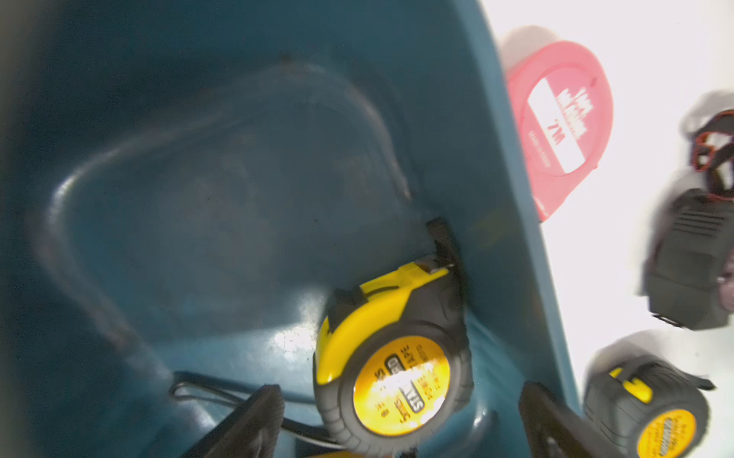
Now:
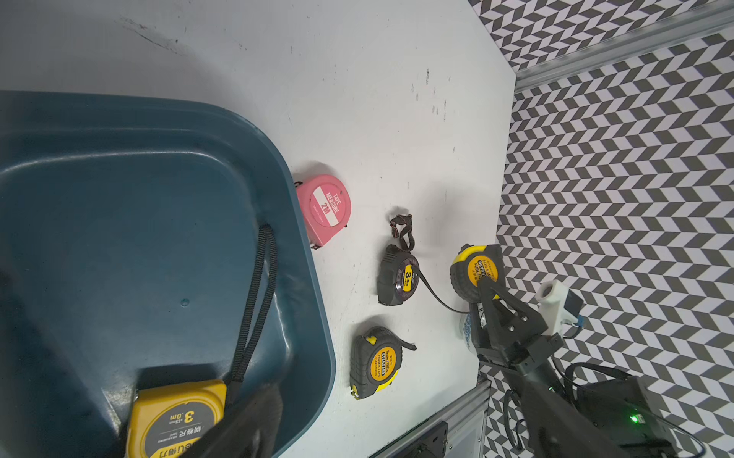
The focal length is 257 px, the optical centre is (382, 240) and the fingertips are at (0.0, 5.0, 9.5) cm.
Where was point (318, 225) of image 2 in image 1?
[539, 177]
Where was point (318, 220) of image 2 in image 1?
[539, 166]
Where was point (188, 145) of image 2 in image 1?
[273, 63]
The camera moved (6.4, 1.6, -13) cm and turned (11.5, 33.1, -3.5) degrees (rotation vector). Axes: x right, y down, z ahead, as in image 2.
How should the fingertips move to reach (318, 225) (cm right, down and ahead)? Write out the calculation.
Same point in image 1: (539, 177)
Lens distortion: small
With the camera's turn undone = (539, 177) rotated by (-11.5, -33.1, 3.5) degrees = (374, 240)
Disparity in x = 374 − 318 = 56 px
Pixels from centre = 374 − 382 = -8 px
Depth = (focal length × move right − pixels from centre × move ahead) ÷ disparity = (257 × 6.4 − (-8) × (-13)) ÷ 56 = (1644.8 − 104) ÷ 56 = 1540.8 ÷ 56 = 27.5 cm
Right of the camera = (x − centre x) × depth ÷ focal length = (318 − 382) × 27.5 ÷ 257 = -6.8 cm
Down from the camera = (y − centre y) × depth ÷ focal length = (225 − 240) × 27.5 ÷ 257 = -1.6 cm
Offset = (right, down, depth) − fingertips = (-6.8, -1.6, 27.5) − (0.0, 5.0, 9.5) = (-6.8, -6.6, 18.0) cm
Would closing now pinch that exact spot? no
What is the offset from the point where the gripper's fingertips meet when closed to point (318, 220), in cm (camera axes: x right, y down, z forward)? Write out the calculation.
Same point in image 1: (539, 166)
Lens distortion: small
With the camera's turn undone = (539, 166) rotated by (-11.5, -33.1, 3.5) degrees = (374, 231)
Disparity in x = 374 − 318 = 56 px
Pixels from centre = 374 − 382 = -8 px
Depth = (focal length × move right − pixels from centre × move ahead) ÷ disparity = (257 × 6.4 − (-8) × (-13)) ÷ 56 = (1644.8 − 104) ÷ 56 = 1540.8 ÷ 56 = 27.5 cm
Right of the camera = (x − centre x) × depth ÷ focal length = (318 − 382) × 27.5 ÷ 257 = -6.8 cm
Down from the camera = (y − centre y) × depth ÷ focal length = (220 − 240) × 27.5 ÷ 257 = -2.1 cm
Offset = (right, down, depth) − fingertips = (-6.8, -2.1, 27.5) − (0.0, 5.0, 9.5) = (-6.8, -7.1, 18.0) cm
Would closing now pinch that exact spot? no
